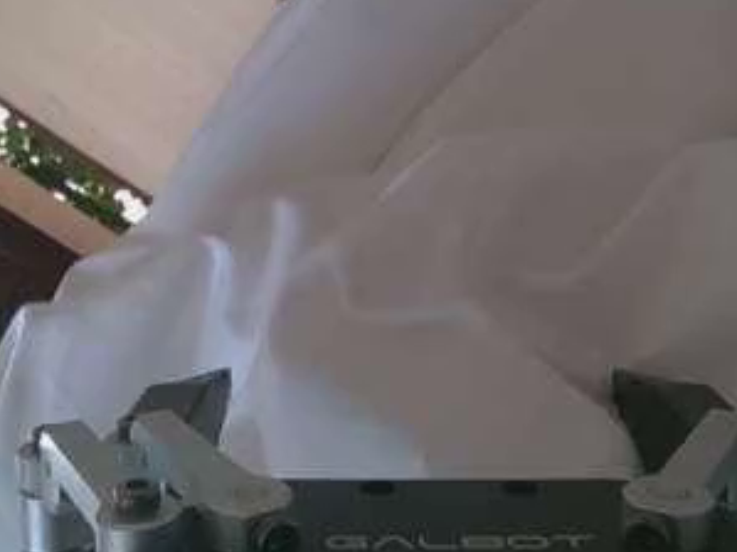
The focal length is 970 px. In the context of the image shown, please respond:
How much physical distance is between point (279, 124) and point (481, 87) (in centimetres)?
8.7

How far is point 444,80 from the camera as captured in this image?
1.350 ft

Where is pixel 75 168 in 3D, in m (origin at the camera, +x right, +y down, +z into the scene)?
(-1.574, -0.580, 5.173)

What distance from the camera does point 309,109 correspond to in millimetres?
410

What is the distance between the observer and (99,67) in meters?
4.288

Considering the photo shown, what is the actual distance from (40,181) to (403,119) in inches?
206.43

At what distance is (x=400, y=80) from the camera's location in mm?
410

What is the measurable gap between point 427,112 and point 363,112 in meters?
0.028

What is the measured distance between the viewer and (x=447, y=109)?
1.332ft

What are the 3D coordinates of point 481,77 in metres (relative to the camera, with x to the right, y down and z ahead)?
(0.048, -0.085, 0.405)

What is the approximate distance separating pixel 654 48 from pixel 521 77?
5.8 cm

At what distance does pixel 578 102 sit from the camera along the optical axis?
396 millimetres

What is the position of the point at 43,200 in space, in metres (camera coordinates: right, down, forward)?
(-1.791, -0.419, 5.321)

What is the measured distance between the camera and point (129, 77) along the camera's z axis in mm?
4295

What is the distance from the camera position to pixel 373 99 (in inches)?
16.14

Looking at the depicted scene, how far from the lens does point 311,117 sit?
0.407 meters
